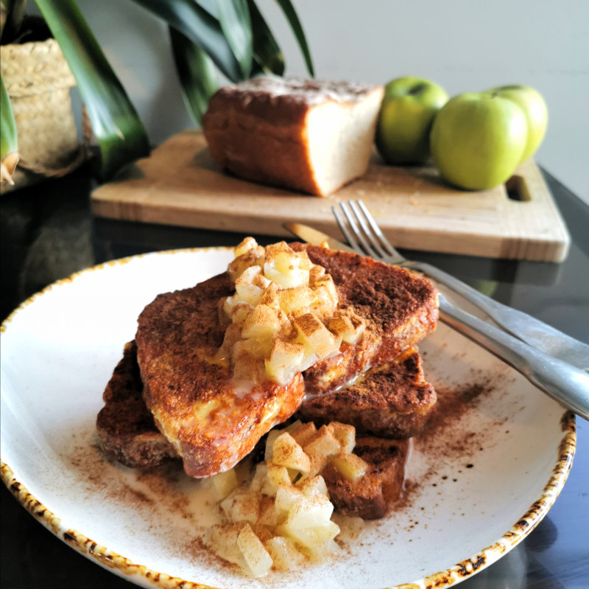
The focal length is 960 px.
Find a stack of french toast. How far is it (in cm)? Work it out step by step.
Pixel: (279, 368)
Endpoints: (105, 391), (432, 329)
Size in pixels = sqrt((432 - 105)**2 + (391 - 329)**2) = 333 px
Actual size ~ 15.1 cm
Depth = focal length * actual size / size in pixels = 960 * 15.1 / 333 = 43.5 cm
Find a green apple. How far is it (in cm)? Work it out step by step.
Pixel: (478, 140)
Endpoints: (445, 179), (512, 100)
Size in pixels = sqrt((512 - 445)**2 + (179 - 100)**2) = 104 px
Actual size ~ 7.9 cm
Depth = focal length * actual size / size in pixels = 960 * 7.9 / 104 = 72.9 cm
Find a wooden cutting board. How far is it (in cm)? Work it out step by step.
Pixel: (379, 189)
Endpoints: (96, 189), (563, 222)
Size in pixels = sqrt((563 - 96)**2 + (222 - 189)**2) = 468 px
Actual size ~ 34.2 cm
Depth = focal length * actual size / size in pixels = 960 * 34.2 / 468 = 70.2 cm
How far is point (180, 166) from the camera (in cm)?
77.2
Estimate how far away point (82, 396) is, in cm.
47.1
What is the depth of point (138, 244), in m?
0.659
